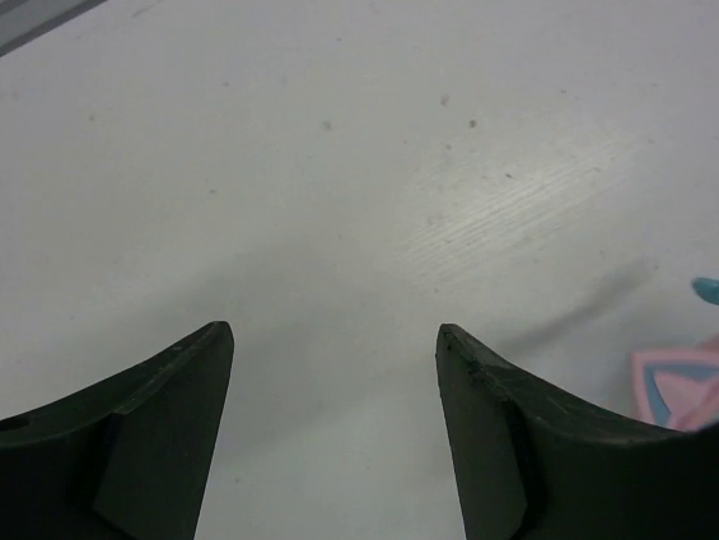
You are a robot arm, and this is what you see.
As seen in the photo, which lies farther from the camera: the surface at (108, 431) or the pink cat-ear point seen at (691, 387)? The pink cat-ear point seen at (691, 387).
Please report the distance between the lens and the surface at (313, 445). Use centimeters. 37.7 centimeters.
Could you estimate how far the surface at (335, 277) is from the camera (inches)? 14.7 inches.
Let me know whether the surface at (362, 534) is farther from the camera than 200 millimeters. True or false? True.
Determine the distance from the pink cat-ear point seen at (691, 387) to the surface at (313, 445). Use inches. 11.3 inches.
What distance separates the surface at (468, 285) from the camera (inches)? 14.6 inches.
